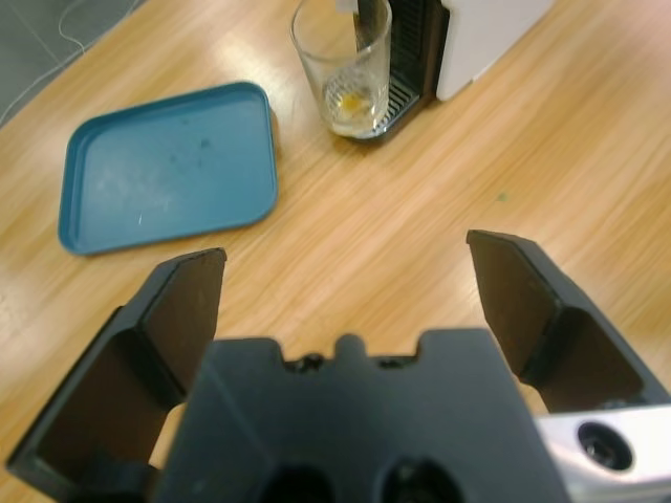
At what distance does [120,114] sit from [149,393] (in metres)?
0.405

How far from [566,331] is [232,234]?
292 mm

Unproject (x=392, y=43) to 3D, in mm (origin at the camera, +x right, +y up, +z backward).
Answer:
(43, 197, -268)

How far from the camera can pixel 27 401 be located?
29.5cm

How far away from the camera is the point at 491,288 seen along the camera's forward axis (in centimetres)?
10.1

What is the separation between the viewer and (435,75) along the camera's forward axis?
278 millimetres

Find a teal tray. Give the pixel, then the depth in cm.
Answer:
(169, 169), 33.6 cm

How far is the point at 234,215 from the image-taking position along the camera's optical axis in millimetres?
312

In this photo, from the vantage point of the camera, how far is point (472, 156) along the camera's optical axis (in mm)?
296

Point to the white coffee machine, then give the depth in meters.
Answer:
[477, 36], 0.258 meters

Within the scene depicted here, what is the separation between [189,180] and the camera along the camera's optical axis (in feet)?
1.079

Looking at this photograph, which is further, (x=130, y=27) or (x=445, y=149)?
(x=130, y=27)

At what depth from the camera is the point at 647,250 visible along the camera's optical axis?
0.836 ft

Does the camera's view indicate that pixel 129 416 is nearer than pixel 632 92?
Yes

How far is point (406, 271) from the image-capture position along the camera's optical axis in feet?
0.913

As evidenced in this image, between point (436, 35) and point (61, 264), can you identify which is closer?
point (436, 35)

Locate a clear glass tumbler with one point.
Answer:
(341, 58)

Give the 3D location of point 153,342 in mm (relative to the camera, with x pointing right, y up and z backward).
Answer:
(-45, -17, -75)

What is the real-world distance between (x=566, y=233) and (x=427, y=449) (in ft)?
0.969

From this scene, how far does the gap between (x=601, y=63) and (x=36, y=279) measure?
2.049ft
